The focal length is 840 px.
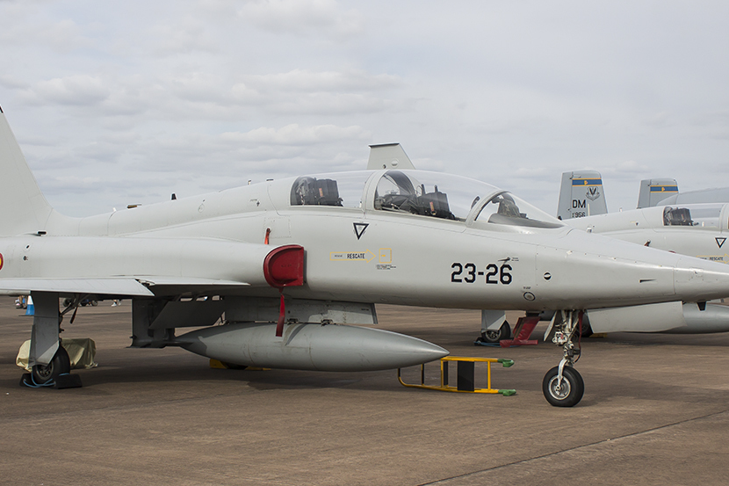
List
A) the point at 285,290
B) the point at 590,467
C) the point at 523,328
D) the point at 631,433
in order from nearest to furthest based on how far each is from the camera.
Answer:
the point at 590,467, the point at 631,433, the point at 285,290, the point at 523,328

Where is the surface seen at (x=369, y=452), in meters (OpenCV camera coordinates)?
(0.04, 1.65, 6.62)

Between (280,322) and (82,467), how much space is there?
166 inches

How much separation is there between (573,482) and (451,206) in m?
4.53

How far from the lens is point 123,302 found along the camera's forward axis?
3412 cm

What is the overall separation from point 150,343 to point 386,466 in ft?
20.0

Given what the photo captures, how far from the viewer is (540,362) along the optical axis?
13.2m

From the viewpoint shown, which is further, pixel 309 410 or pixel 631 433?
pixel 309 410

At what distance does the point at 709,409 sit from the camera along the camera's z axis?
863 cm

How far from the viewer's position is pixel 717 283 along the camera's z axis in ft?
25.7

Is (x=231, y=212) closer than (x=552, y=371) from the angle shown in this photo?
No

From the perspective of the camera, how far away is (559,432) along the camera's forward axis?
7.35m

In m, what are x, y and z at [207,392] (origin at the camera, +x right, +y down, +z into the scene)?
(-1.91, 1.82, 10.17)

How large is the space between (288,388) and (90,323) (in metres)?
13.4

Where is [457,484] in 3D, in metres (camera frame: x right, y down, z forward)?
(0.61, 1.59, 5.55)

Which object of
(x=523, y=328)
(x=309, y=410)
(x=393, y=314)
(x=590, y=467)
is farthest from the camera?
(x=393, y=314)

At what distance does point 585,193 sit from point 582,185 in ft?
1.43

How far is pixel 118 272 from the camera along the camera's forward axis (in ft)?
35.7

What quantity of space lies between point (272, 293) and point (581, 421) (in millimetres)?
4266

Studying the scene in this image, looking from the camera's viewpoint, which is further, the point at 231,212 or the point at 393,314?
the point at 393,314

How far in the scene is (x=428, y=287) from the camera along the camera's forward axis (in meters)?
9.51

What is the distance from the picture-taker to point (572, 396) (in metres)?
8.64

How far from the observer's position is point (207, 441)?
23.2ft
